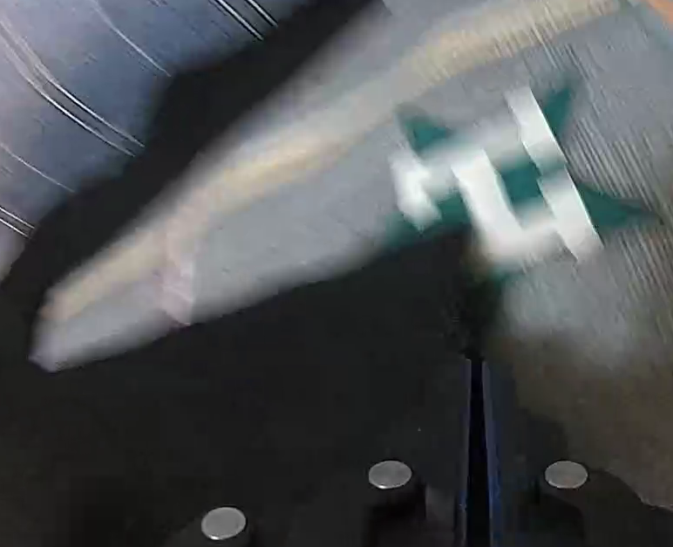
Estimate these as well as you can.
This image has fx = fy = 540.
The spot at pixel column 252, row 240 has a depth from the camera of 24 cm.
The distance from the spot at pixel column 53, row 68 to the spot at pixel column 407, row 456 is 42 cm.
A straight line from the spot at pixel column 75, row 81 to the spot at pixel column 268, row 499 would be 35 cm long.
The distance from the camera to the spot at pixel column 134, row 142 comes out to 42 cm.
Measured from the camera, the closer of the spot at pixel column 53, row 68 and the spot at pixel column 407, row 456 is the spot at pixel column 407, row 456.
